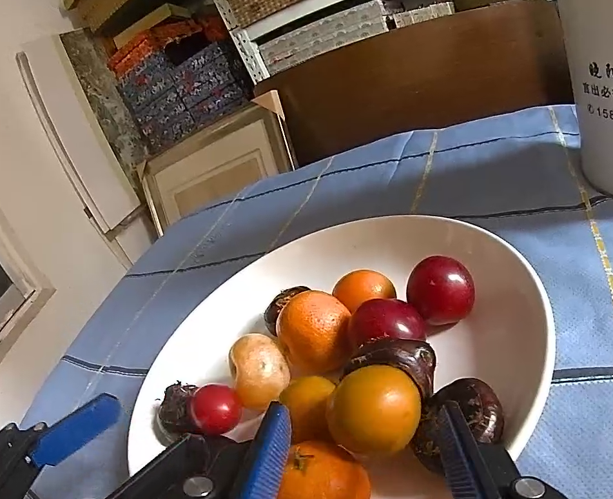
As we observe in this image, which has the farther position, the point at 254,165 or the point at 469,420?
the point at 254,165

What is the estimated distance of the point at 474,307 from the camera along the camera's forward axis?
0.694 feet

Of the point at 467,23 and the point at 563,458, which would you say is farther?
the point at 467,23

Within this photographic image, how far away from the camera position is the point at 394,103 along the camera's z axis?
1.038 metres

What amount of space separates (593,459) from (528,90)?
101.7cm

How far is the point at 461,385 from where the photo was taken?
0.478 feet

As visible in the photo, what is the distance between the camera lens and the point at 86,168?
51.34 inches

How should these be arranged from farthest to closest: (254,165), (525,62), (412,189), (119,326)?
(254,165) > (525,62) > (119,326) > (412,189)

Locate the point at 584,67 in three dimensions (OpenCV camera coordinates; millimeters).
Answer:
(198, -148, 222)

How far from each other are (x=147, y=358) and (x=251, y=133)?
3.132 feet

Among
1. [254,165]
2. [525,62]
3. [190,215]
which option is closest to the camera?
[190,215]

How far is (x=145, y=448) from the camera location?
0.205 metres

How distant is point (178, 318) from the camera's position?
0.395 meters

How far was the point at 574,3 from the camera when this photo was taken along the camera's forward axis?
0.203m

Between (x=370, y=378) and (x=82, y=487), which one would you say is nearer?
(x=370, y=378)

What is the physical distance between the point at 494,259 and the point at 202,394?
7.12 inches

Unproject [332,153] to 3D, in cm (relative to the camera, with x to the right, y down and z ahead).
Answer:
(7.2, -28.9, 117.6)

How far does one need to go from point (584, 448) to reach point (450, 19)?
1044mm

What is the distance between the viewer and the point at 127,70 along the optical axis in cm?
136.6

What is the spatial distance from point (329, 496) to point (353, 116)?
3.582 feet

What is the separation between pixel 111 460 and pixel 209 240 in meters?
0.334

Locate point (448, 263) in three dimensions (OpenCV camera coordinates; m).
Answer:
(0.077, 0.006, 0.206)

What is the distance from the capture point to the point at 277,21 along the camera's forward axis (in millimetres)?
1040
